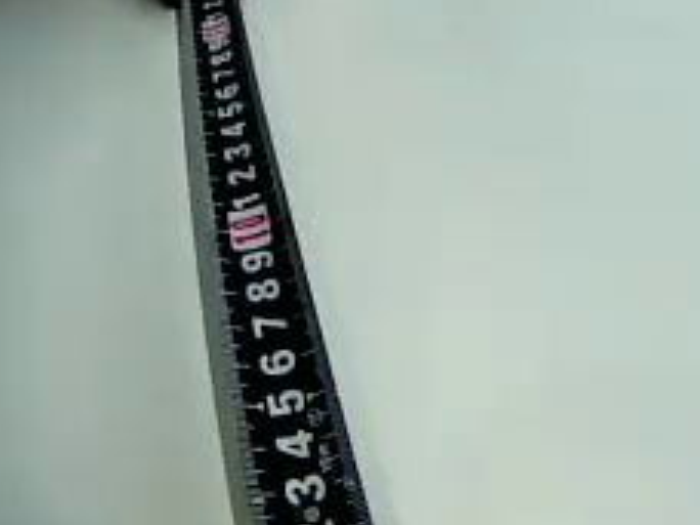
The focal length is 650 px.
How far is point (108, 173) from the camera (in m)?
0.200
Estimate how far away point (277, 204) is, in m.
0.172
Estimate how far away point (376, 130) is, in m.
0.204
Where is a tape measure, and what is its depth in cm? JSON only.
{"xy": [290, 462], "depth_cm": 12.9}
